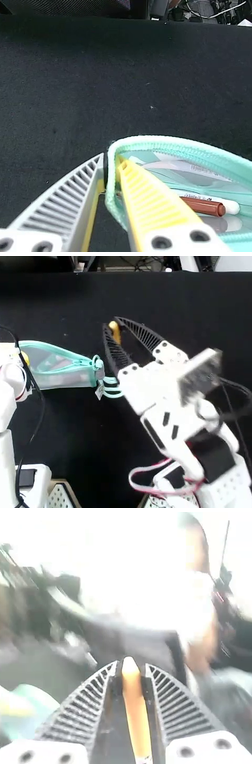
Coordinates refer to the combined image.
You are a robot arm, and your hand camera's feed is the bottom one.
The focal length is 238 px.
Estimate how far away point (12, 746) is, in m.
0.075
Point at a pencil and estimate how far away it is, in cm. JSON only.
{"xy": [134, 717], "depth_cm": 13.4}
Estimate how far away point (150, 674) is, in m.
0.120
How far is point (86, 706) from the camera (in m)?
0.098
